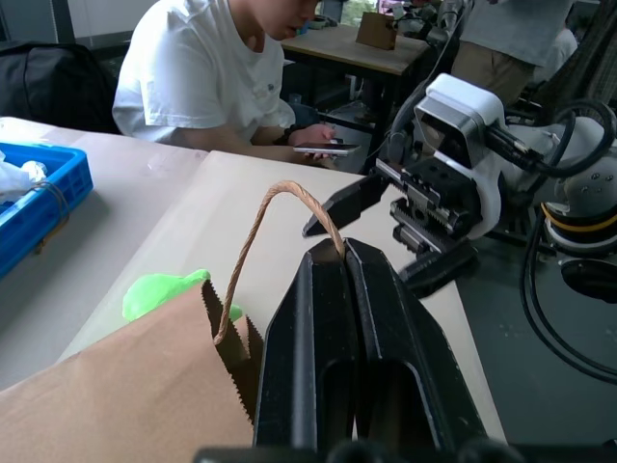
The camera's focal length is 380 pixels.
How far is the white shirt seen at x=208, y=72 away from the surface at x=137, y=66? I need it in millimeters.
Roughly 147 mm

Estimate the real-world distance between the surface at x=280, y=141 and the surface at x=484, y=422. I need it in millimeters.
Roughly 759 mm

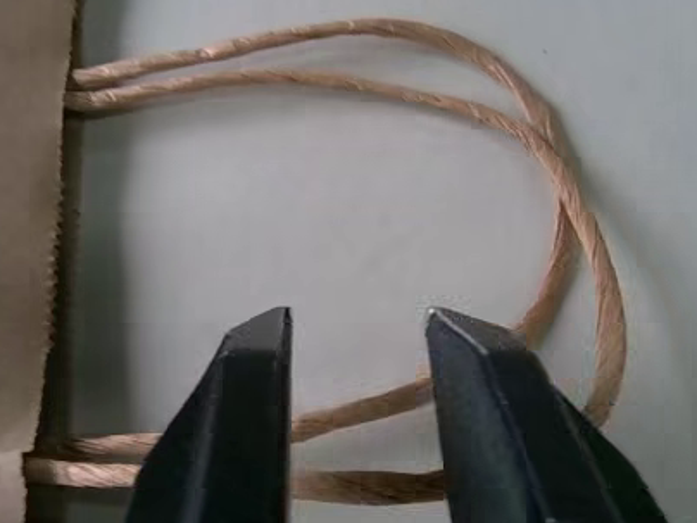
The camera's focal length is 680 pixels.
How far is the handles seen at x=566, y=245 away from the surface at x=45, y=157? I need it in millimeters.
Roughly 101 mm

Estimate the real-world distance between the surface at x=520, y=510 and the surface at x=471, y=33. I need it in millimeters.
Roughly 104 mm

